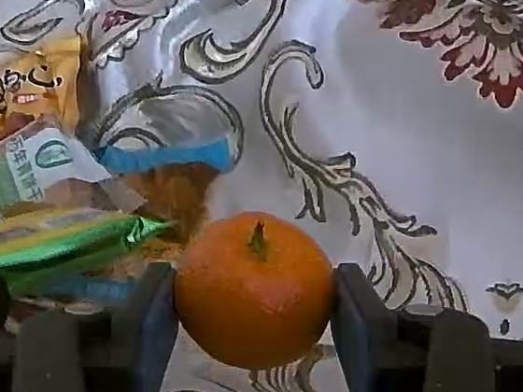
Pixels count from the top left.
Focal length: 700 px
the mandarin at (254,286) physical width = 3.2 cm
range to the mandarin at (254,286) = 12.8 cm
